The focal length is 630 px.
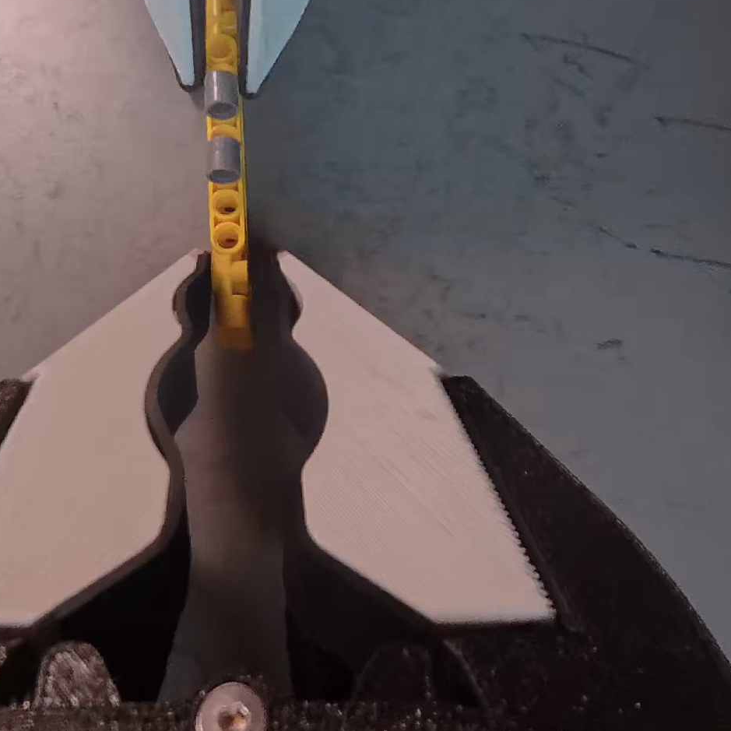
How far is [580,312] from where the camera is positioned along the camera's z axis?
0.16m

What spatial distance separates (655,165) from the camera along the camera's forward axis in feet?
0.57

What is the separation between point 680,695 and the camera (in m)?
0.07

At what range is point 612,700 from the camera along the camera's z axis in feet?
0.21

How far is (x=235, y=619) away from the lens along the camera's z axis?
14.0cm

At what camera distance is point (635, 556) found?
3.11 inches

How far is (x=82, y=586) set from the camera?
6.3 centimetres

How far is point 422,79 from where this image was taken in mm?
171

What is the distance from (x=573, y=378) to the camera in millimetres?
161
